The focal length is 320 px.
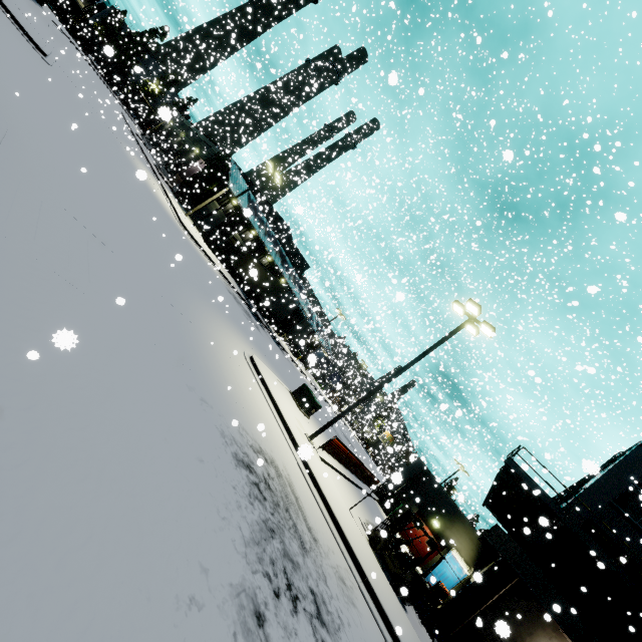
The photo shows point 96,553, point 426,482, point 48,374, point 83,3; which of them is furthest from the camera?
point 83,3

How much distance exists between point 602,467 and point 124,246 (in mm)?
32302

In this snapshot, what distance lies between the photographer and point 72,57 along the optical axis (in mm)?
34938

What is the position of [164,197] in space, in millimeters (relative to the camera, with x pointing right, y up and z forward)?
(-13931, 10993, 28484)

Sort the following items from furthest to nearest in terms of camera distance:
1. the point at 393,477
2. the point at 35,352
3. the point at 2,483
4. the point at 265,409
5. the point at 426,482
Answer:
the point at 426,482, the point at 265,409, the point at 393,477, the point at 35,352, the point at 2,483

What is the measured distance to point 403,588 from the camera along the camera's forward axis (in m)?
7.22

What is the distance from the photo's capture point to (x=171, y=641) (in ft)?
9.95

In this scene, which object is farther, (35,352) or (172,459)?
(172,459)

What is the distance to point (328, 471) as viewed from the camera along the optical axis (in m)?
15.3

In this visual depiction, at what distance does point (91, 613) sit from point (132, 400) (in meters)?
2.81

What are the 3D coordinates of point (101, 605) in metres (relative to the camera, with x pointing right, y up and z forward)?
(-1.83, -2.37, 2.68)

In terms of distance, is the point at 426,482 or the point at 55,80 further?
the point at 426,482

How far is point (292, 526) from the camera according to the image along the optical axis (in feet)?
24.4

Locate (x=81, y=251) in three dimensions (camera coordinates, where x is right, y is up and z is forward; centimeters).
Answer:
(-495, 144, 664)

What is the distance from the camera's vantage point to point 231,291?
29.2 m

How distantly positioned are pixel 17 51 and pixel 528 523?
36.9 meters

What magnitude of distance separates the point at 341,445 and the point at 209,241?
33832 millimetres

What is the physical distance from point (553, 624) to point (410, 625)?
10534 millimetres

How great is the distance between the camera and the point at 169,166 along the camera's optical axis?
43.2m

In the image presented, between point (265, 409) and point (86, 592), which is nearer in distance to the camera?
point (86, 592)

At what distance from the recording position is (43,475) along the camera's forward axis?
9.65 ft

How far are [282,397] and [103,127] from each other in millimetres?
21960

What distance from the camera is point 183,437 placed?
5.55 m
